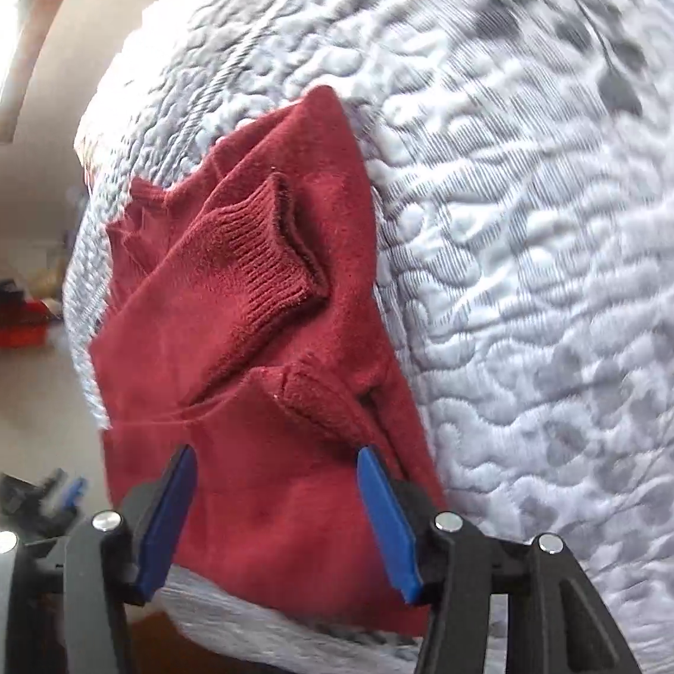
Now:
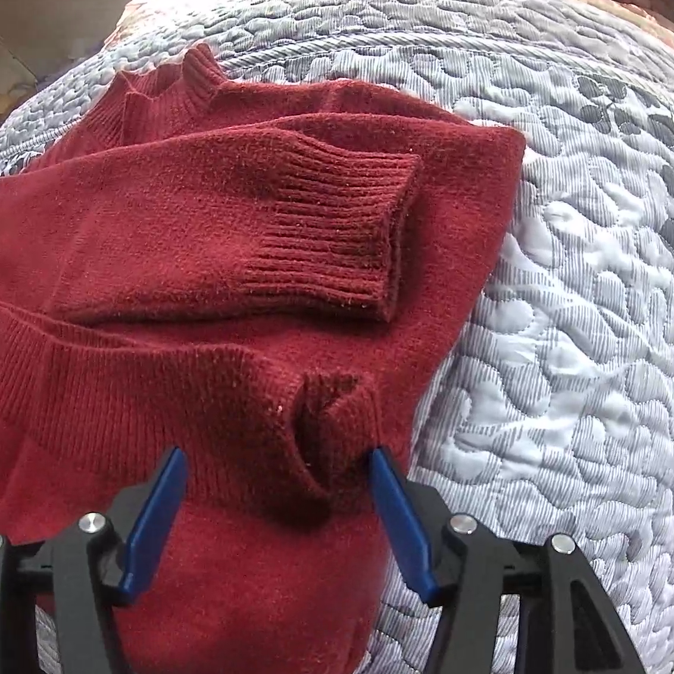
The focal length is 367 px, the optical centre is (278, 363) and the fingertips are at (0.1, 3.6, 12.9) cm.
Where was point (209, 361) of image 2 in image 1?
[247, 386]
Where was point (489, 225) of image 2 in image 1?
[342, 178]
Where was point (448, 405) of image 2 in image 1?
[410, 317]
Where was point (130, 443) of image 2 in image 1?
[257, 458]
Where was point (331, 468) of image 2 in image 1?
[327, 418]
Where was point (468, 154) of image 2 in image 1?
[300, 140]
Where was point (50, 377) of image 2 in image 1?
[197, 446]
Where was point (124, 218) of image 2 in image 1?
[178, 323]
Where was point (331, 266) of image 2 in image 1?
[282, 282]
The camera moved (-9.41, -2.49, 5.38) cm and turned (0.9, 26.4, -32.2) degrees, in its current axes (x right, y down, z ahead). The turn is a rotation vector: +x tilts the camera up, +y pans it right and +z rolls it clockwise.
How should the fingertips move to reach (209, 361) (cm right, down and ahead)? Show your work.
Match in image 1: (247, 386)
Lens distortion: small
With the camera's turn undone = (247, 386) rotated by (-0.9, -26.4, 32.2) degrees = (54, 320)
Disparity in x = 54 - 209 = -155 px
Pixels from centre = 54 - 278 = -224 px
Depth = (focal length · move right - pixels from centre · move ahead) / disparity = (367 · (-9.41) - (-224) · 5.38) / (-155) = (-3453.47 - (-1205.12)) / (-155) = -2248.35 / (-155) = 14.5 cm
Right of the camera = (x - centre x) · depth / focal length = (209 - 278) · 14.5 / 367 = -2.7 cm
Down from the camera = (y - centre y) · depth / focal length = (361 - 363) · 14.5 / 367 = -0.1 cm
From the fingertips = (right, down, depth) - fingertips = (-2.7, -0.1, 14.5) - (0.1, 3.6, 12.9) = (-2.8, -3.7, 1.6) cm
Between the fingers? no
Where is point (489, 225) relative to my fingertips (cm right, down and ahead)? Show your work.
Match in image 1: (342, 178)
Lens distortion: too large to triangulate
Estimated depth ≈ 14.1 cm
Right of the camera ≈ 9.8 cm
Down from the camera ≈ -6.4 cm
From the fingertips = (right, down, depth) - fingertips = (9.8, -6.4, 14.1) - (0.1, 3.6, 12.9) = (9.7, -10.0, 1.2) cm
Between the fingers? no
